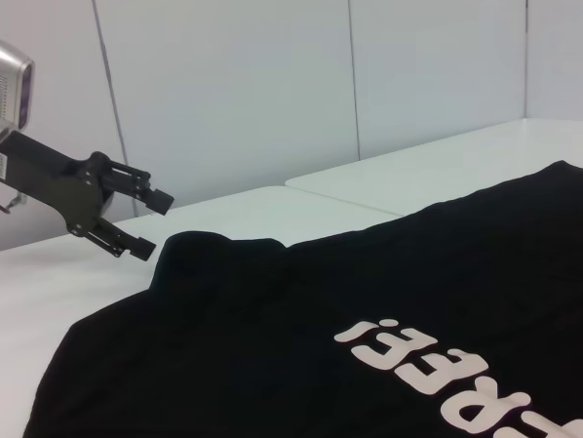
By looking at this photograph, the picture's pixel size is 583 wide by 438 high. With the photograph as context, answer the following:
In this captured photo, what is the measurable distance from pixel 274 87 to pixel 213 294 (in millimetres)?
493

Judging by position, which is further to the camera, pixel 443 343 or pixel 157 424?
pixel 443 343

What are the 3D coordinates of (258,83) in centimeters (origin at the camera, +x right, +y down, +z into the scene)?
(-5.0, -20.7, 90.3)

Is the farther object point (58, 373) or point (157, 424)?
point (58, 373)

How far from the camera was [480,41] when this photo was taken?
1090 mm

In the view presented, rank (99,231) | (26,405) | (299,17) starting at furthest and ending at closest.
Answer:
(299,17) → (99,231) → (26,405)

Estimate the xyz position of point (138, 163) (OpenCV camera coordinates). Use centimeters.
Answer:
(-21.8, -7.9, 84.8)

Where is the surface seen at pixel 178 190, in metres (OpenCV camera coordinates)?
(-0.168, -0.042, 0.885)

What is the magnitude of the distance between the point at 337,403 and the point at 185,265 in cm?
24.9

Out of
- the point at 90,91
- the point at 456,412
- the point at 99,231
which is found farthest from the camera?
the point at 90,91

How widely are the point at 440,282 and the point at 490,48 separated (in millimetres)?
757

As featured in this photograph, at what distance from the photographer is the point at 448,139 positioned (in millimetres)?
1085

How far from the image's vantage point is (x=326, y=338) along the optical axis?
422mm

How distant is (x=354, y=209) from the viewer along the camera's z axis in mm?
732

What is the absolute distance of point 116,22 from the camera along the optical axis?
2.581ft

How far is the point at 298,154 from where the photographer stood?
38.11 inches

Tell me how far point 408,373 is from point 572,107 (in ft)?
2.976

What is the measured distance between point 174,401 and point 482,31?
0.950 m

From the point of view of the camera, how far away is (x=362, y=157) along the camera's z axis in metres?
1.028

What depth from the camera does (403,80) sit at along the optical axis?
3.379 feet

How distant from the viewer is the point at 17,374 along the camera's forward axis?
0.437 m

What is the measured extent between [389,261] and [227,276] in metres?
0.150

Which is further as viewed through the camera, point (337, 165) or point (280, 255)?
point (337, 165)
